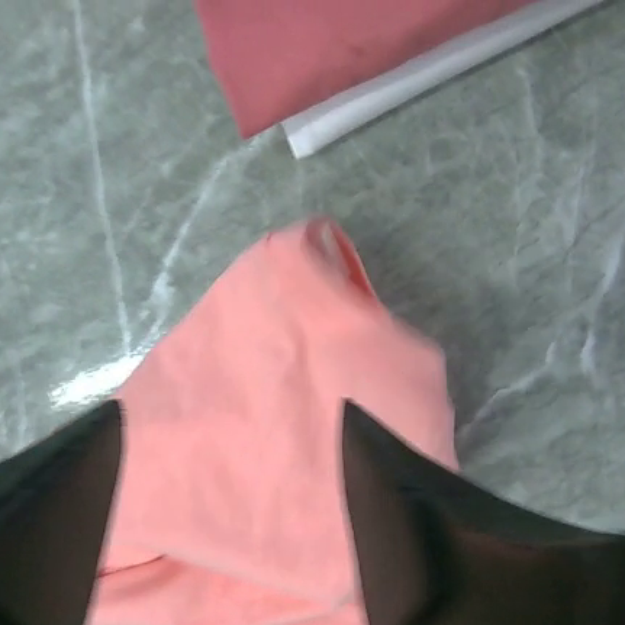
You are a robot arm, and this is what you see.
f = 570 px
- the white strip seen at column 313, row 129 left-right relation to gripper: right
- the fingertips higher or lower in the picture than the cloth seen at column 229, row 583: higher
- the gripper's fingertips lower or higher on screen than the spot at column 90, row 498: higher
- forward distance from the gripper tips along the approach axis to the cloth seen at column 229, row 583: 0.9 centimetres
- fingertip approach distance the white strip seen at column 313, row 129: 17.0 centimetres
